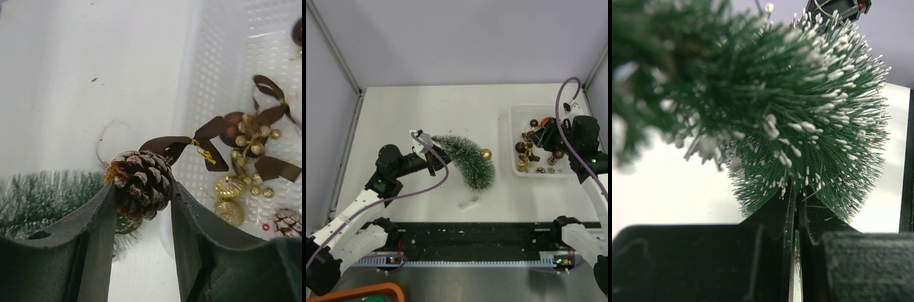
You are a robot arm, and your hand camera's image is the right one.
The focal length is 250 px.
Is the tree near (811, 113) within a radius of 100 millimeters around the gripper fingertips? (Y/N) Y
